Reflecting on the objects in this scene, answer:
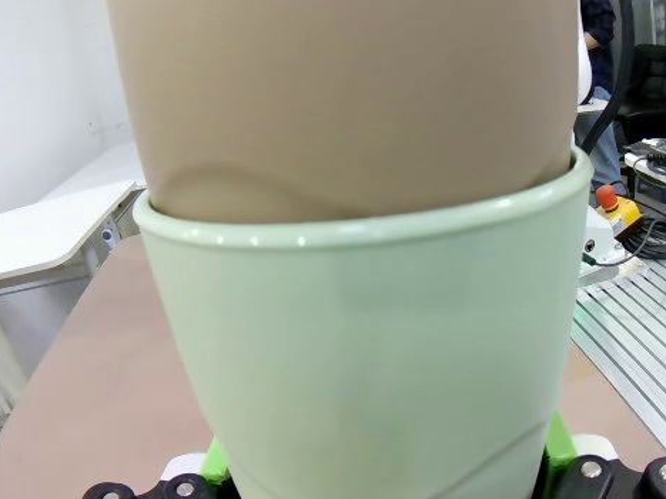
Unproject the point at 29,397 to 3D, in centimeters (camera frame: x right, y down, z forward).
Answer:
(-35.4, 17.2, 51.2)

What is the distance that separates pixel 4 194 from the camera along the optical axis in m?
1.957

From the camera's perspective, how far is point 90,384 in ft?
1.725

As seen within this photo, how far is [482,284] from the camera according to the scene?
0.063 metres

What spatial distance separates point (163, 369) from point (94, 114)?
3.048 m

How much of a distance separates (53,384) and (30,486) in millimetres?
173

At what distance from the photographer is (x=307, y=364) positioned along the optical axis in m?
0.067

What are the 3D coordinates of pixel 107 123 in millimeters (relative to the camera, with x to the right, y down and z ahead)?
(-1533, -855, 3215)

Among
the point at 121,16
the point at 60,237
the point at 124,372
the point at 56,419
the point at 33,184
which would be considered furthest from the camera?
the point at 33,184

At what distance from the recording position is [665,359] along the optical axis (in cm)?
58.5

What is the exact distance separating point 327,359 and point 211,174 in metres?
0.028

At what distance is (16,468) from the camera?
0.403 metres

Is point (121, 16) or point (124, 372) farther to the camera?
point (124, 372)

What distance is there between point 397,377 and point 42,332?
6.828 feet

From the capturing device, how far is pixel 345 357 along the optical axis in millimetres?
65

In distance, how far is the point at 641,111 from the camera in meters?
2.312

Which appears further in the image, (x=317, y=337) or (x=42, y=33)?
(x=42, y=33)

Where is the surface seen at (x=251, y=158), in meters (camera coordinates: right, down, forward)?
(-0.010, -0.011, 0.060)

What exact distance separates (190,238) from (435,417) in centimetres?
4.2

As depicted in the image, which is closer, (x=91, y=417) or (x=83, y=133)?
(x=91, y=417)

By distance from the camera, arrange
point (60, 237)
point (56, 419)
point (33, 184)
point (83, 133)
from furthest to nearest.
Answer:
point (83, 133), point (33, 184), point (60, 237), point (56, 419)

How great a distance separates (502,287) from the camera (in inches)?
2.53
